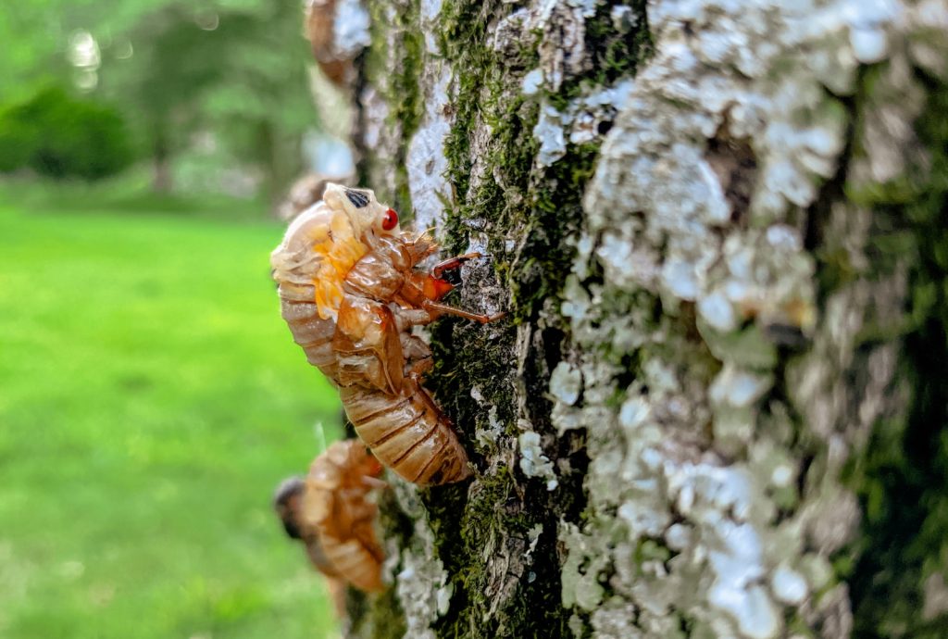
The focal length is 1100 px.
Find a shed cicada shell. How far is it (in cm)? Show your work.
Pixel: (373, 326)
Edge pixels: (325, 190), (430, 482)
Size in the image = √((430 − 325)² + (482 − 190)²) = 310 px
Physical size ≈ 2.8 cm
Distance from the camera = focal length × physical size ÷ size in the image = 1100 × 2.8 ÷ 310 = 9.9 cm
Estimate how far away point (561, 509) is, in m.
0.083
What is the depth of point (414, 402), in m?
0.097
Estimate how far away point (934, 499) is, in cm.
7.2
